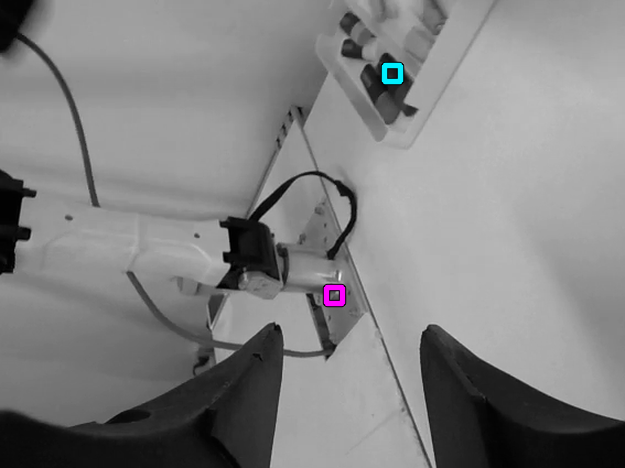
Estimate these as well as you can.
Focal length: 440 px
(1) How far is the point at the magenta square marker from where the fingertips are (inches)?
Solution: About 17.4 in
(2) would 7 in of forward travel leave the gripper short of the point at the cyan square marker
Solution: Yes
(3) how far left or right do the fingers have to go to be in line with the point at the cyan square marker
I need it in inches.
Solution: Right by 1.7 in
